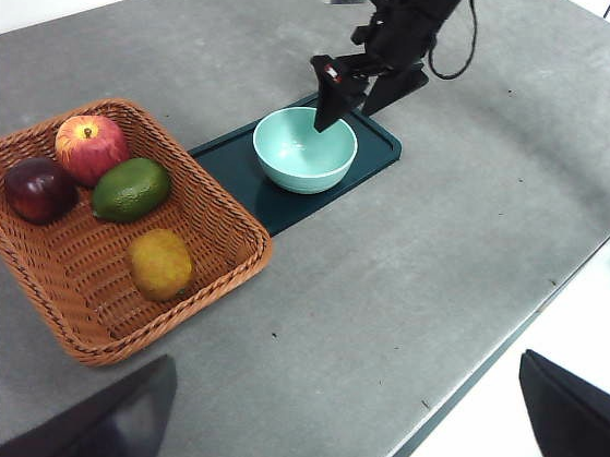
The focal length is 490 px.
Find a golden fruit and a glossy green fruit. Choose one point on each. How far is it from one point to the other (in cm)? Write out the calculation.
Golden fruit: at (162, 264), depth: about 45.7 cm
Glossy green fruit: at (130, 188), depth: about 50.2 cm
Gap in the image plane: about 9.0 cm
Depth gap = 50.2 - 45.7 = 4.5 cm
Total distance = sqrt(gap in the image plane^2 + depth gap^2) = sqrt(9.0^2 + 4.5^2) = 10.1 cm
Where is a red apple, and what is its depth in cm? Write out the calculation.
Pixel: (88, 147)
Edge pixels: (63, 166), (117, 124)
Size in the image = sqrt((117 - 63)^2 + (166 - 124)^2) = 68 px
Real size: about 6.9 cm
Distance from the camera = focal length * real size / size in the image = 490 * 6.9 / 68 = 49.7 cm
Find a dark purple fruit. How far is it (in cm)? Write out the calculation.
Pixel: (39, 188)
Edge pixels: (12, 210), (65, 170)
Size in the image = sqrt((65 - 12)^2 + (210 - 170)^2) = 66 px
Real size: about 6.3 cm
Distance from the camera = focal length * real size / size in the image = 490 * 6.3 / 66 = 46.8 cm
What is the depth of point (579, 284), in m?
0.57
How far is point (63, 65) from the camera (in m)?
0.69
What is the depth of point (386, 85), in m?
0.56
